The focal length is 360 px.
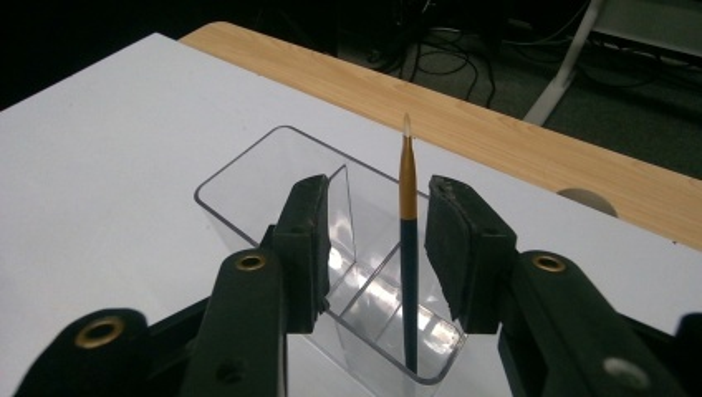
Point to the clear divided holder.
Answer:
(249, 177)

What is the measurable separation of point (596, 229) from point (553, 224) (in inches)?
1.13

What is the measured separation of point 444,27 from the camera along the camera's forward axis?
188.1 centimetres

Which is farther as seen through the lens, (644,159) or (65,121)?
(644,159)

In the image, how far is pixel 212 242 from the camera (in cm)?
26.9

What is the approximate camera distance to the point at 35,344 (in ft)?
0.748

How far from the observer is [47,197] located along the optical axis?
0.307 metres

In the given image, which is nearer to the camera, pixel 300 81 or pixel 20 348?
pixel 20 348

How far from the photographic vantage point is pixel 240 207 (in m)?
0.188

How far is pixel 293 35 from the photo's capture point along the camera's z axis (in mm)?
1423

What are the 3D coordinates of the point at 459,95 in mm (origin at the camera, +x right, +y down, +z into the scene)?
(467, -445, 1524)

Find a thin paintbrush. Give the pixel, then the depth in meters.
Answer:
(406,240), 0.151 meters

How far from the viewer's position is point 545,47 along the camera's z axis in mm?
1698

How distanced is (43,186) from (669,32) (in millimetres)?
1649

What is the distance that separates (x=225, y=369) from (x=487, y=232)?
5.6 centimetres

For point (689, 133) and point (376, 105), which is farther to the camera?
point (689, 133)

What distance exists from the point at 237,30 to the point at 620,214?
0.517m

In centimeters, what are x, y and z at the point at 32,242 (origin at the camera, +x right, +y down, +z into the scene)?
(-24.8, 3.3, 27.8)

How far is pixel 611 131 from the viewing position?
1344 mm
